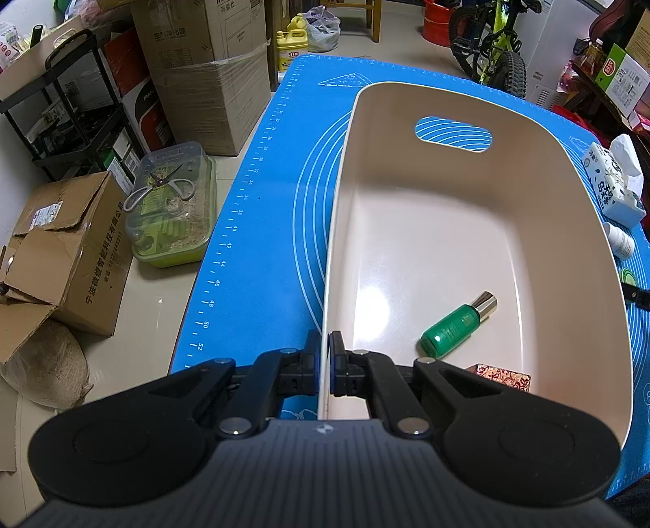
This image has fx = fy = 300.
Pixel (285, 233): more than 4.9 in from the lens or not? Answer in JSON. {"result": true}
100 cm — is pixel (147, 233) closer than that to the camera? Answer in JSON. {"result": true}
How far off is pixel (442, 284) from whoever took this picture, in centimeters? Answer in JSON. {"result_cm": 26.4}
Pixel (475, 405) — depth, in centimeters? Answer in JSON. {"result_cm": 6.1}
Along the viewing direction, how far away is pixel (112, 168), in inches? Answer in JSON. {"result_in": 27.5}
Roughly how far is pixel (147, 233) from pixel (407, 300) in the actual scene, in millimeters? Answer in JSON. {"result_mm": 687}
